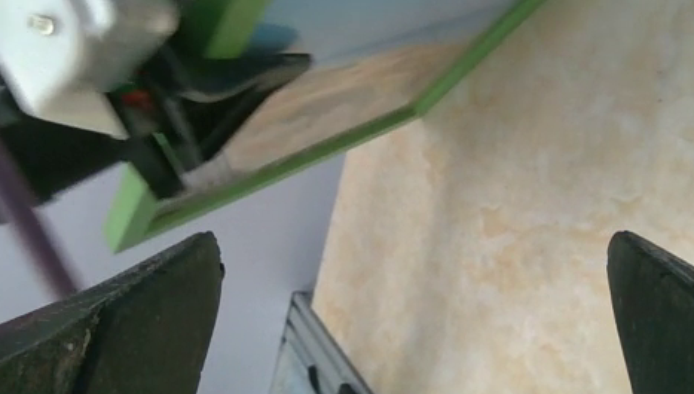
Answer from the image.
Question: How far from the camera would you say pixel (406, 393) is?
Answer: Pixel (406, 393) sits about 65.8 cm away.

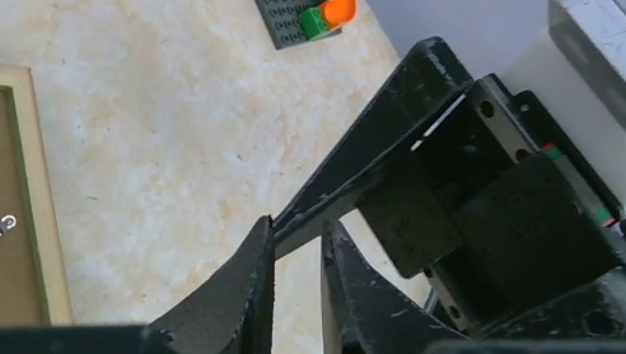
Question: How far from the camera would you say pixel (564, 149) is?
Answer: Pixel (564, 149) sits about 17.6 cm away.

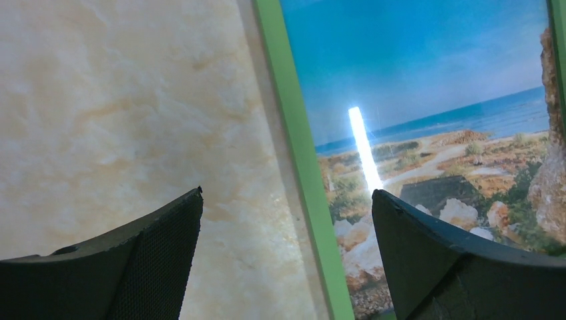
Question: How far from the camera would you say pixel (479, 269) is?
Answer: Pixel (479, 269) sits about 6.6 cm away.

